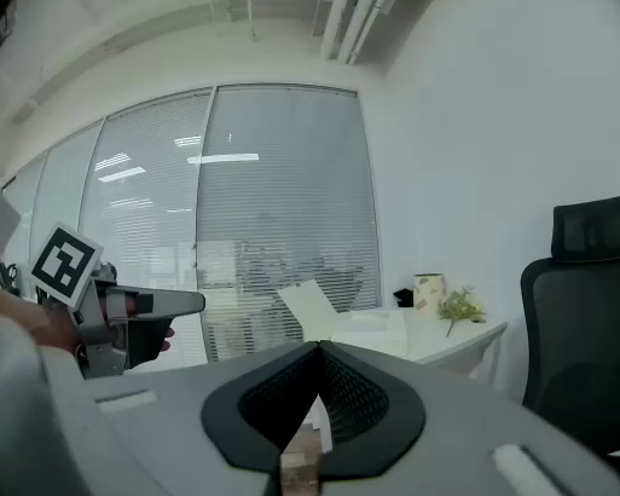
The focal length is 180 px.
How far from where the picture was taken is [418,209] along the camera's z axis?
41.68 inches

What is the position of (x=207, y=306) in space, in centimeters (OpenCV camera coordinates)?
(-58.2, 32.5, 93.4)

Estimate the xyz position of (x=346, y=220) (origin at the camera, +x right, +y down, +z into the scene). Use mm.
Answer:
(219, -166, 1085)

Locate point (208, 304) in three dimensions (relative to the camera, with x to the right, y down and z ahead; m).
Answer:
(-0.574, 0.311, 0.937)

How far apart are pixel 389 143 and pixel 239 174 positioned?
103.1 cm

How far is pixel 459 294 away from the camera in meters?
0.639

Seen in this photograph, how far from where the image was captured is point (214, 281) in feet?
3.131

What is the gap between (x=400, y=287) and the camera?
1.047 meters

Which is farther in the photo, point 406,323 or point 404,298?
point 404,298

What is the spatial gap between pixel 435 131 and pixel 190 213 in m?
1.484

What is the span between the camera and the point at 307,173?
1.071 metres

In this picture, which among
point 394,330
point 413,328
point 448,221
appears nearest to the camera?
point 394,330

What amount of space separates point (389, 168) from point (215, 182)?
1.105 meters

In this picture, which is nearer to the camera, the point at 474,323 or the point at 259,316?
the point at 474,323

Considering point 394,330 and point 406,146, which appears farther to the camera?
point 406,146

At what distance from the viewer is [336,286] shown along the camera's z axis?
41.27 inches

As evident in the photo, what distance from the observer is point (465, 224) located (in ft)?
2.337

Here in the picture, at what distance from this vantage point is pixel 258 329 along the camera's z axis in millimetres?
968

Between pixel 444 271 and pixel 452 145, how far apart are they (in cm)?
68.3

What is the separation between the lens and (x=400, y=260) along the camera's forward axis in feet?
3.486

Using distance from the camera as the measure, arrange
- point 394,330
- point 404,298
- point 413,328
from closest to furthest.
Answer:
1. point 394,330
2. point 413,328
3. point 404,298

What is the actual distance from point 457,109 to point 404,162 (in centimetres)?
51.3

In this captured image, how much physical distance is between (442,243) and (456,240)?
0.097 m
